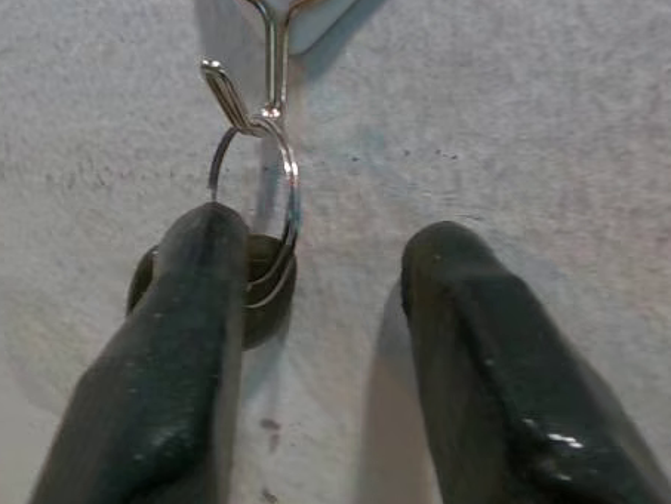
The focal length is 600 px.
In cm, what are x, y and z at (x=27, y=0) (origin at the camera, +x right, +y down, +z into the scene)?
(-7.3, -5.9, 13.4)

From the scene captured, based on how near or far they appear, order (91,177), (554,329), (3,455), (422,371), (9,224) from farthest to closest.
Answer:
1. (3,455)
2. (9,224)
3. (91,177)
4. (422,371)
5. (554,329)

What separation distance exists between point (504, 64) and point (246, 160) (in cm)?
5.4

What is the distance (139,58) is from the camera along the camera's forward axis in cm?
12.6

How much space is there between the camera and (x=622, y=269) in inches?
3.91

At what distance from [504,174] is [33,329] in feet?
0.528

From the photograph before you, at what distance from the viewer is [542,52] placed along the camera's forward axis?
91mm

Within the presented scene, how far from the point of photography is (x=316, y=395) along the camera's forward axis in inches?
5.54

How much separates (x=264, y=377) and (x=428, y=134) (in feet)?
0.243

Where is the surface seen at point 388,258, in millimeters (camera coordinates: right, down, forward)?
(10, 1, 117)

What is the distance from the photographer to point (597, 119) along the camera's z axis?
0.092 m

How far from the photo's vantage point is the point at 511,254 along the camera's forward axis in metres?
0.107

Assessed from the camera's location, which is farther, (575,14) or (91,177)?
(91,177)

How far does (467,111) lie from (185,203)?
6.8 cm

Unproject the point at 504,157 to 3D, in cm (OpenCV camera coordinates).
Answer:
(2.8, -1.5, 10.0)

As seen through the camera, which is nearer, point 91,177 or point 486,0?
point 486,0

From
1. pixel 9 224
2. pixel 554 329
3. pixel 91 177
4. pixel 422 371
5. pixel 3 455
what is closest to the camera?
pixel 554 329

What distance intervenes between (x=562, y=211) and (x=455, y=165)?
19 mm

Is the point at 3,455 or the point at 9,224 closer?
the point at 9,224

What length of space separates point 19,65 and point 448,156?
111 mm

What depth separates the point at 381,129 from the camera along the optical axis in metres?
0.108

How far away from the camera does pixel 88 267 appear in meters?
0.164

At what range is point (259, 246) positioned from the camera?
12.5 centimetres
